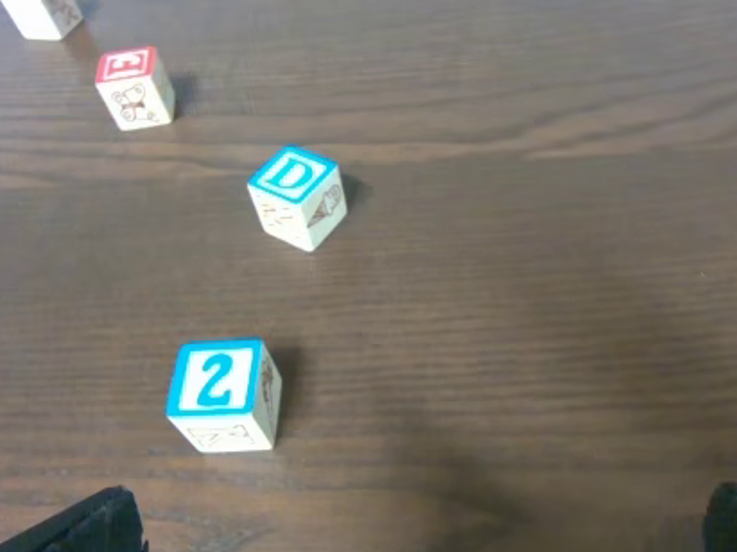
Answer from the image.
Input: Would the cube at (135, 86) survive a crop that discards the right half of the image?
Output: yes
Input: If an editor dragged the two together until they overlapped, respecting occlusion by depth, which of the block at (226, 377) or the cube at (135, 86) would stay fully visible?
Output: the block
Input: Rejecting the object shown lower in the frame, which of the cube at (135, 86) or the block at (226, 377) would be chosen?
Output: the cube
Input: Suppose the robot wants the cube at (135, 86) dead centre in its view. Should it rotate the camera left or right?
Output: left
